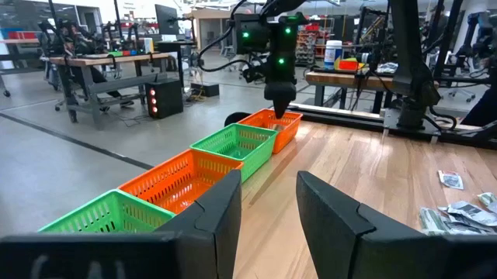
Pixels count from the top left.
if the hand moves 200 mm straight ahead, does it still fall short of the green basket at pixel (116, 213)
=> No.
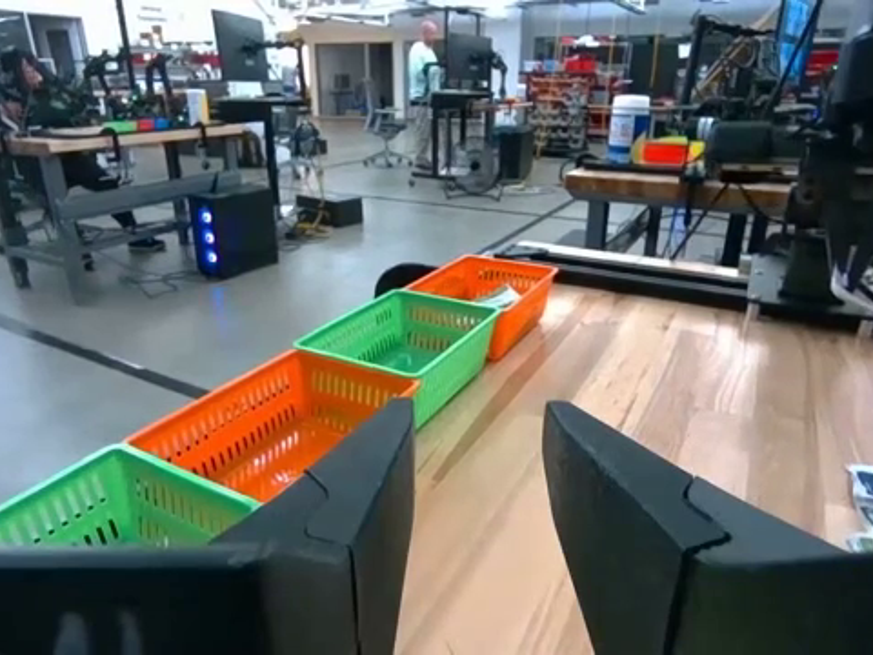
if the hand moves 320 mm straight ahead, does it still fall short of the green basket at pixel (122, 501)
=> No.
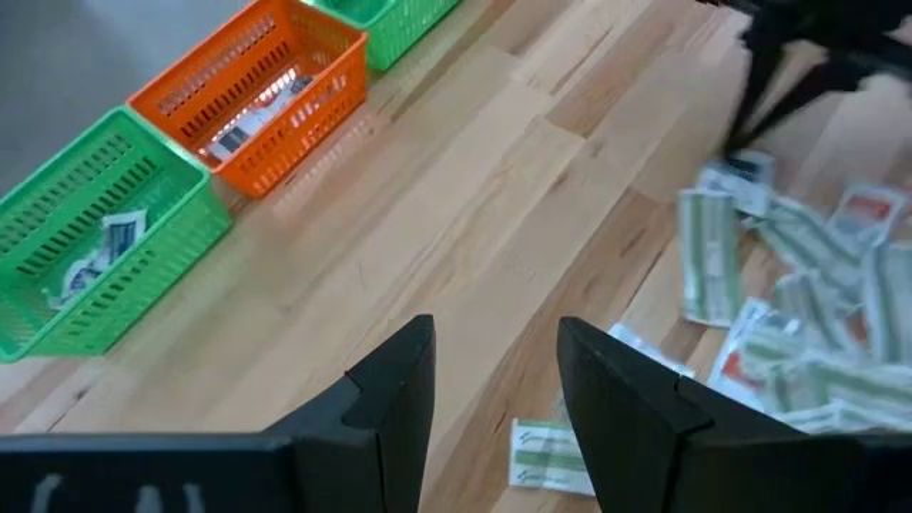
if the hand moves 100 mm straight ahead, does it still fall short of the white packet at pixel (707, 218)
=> Yes.
